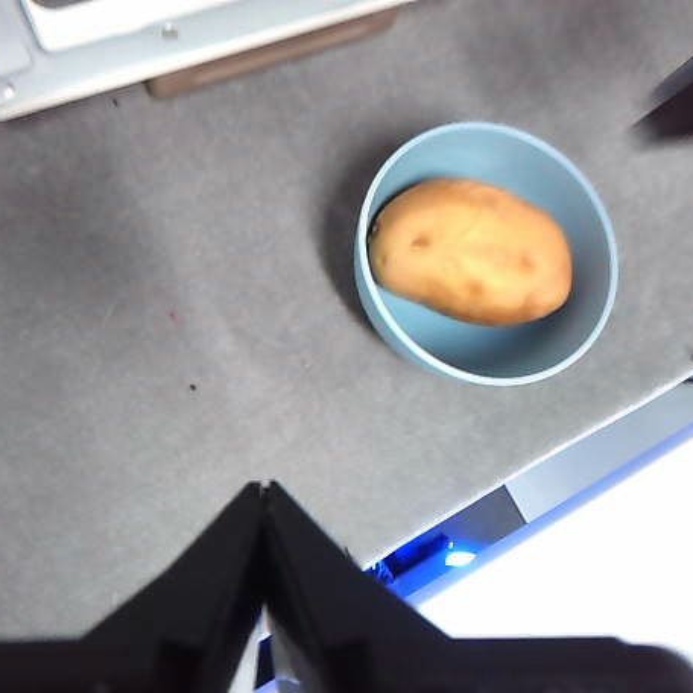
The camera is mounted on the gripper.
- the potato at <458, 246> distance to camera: 0.302 metres
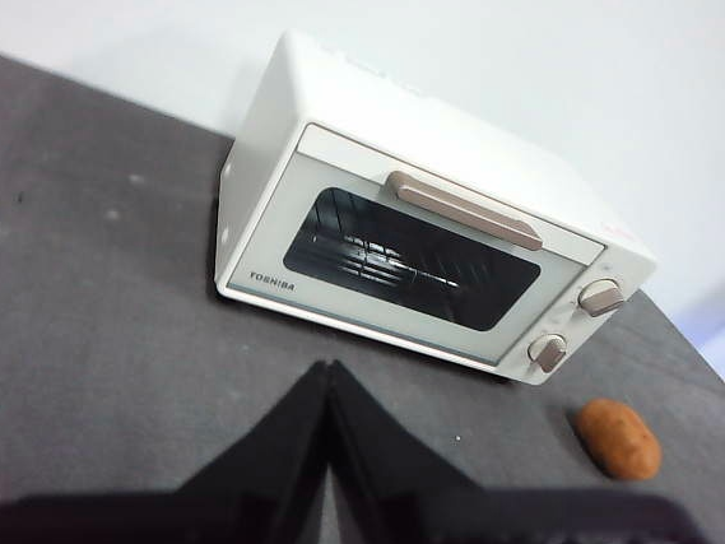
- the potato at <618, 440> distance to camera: 0.579 metres
